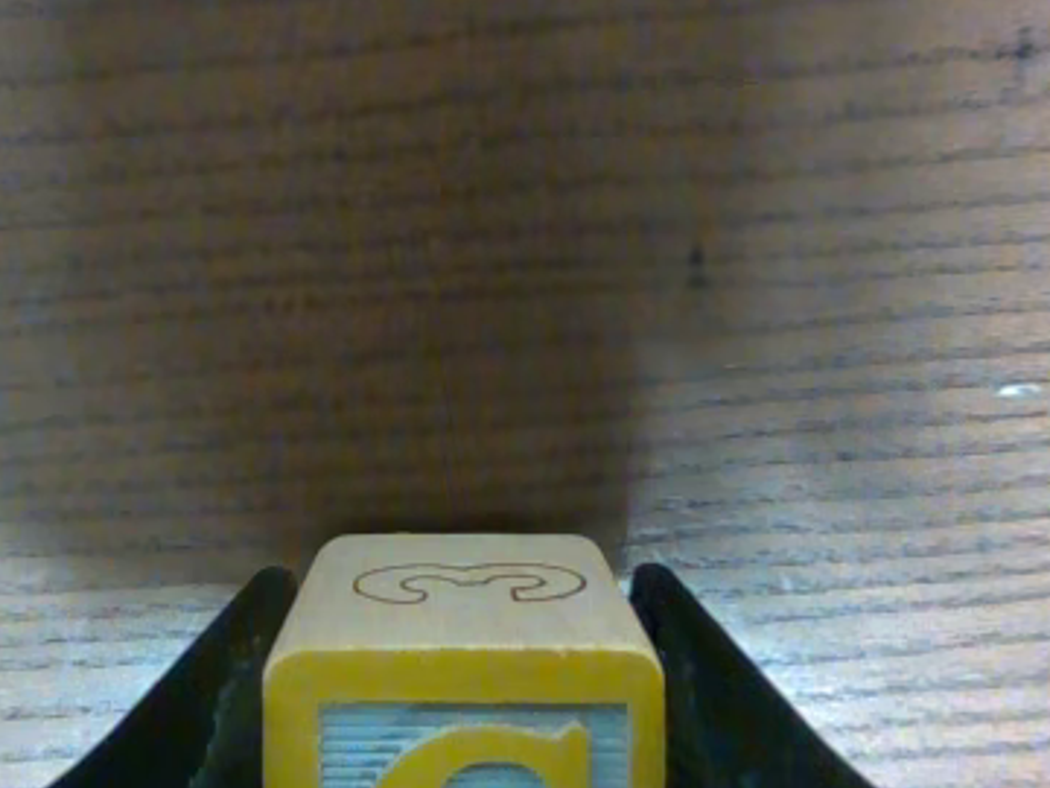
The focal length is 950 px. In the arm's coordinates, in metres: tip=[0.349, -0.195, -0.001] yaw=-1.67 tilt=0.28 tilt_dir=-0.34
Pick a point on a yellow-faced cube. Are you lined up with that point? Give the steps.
Yellow-faced cube: pixel (462, 669)
Spot straight below the gripper: (438, 625)
Offset right in the image ≈ 0.000 m
Offset up in the image ≈ 0.010 m (measured parallel to the ground, though from here the point appears below the landing spot)
Image right, in the arm's axes = (cos(yaw), sin(yaw)) = (cos(-1.67), sin(-1.67)) = (-0.099, -0.995)
Image up, in the arm's axes = (-sin(yaw), cos(yaw)) = (0.995, -0.099)
Move = offset right × image right + offset up × image up = 0.000 × (-0.099, -0.995) + 0.010 × (0.995, -0.099) = (0.010, -0.001) m
New position = tip + move = (0.349, -0.195) + (0.010, -0.001) = (0.359, -0.196) m
Length of the move = √(0.010² + (-0.001)²) = 0.010 m
Lined up (within 0.02 m)? 0.010 < 0.02, so yes
